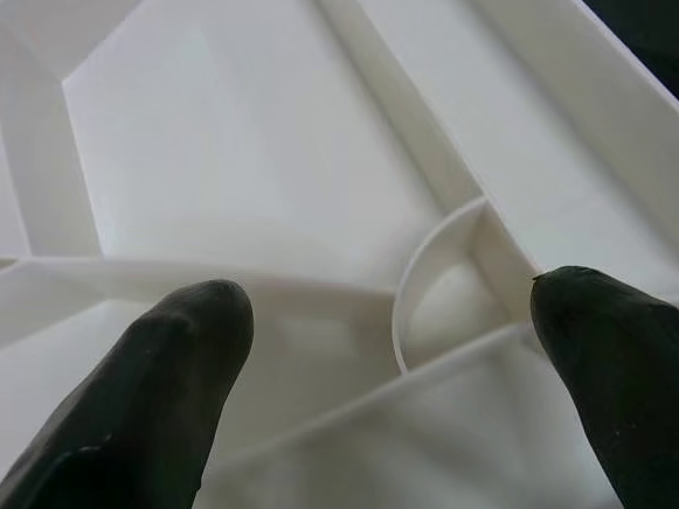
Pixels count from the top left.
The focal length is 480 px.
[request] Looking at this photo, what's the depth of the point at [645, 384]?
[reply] Approx. 6.4 cm.
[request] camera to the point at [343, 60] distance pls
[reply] Approx. 18.6 cm.
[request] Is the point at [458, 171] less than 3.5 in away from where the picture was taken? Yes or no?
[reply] No.
